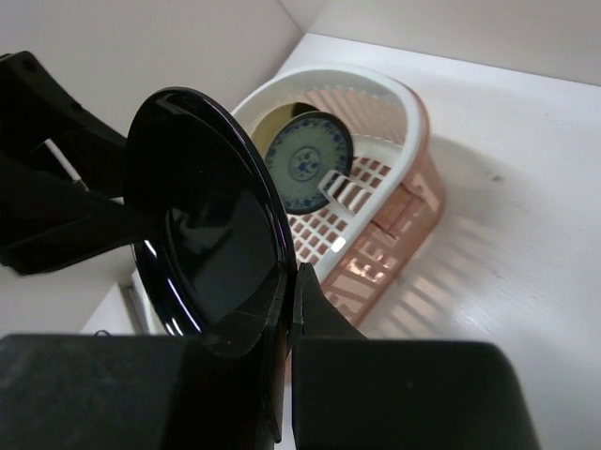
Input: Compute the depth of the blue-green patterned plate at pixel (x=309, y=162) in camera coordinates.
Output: roughly 525 millimetres
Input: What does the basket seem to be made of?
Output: It seems to be made of plastic.
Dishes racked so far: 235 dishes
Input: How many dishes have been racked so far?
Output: So far, 235 dishes have been racked.
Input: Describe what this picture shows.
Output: A black gripper is holding a shiny black round dish near a pink and white slotted basket that has patterned dishware in it, on a white surface.
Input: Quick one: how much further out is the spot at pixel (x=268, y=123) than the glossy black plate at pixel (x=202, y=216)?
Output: roughly 316 millimetres
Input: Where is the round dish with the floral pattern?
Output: It is inside the pink and white basket.
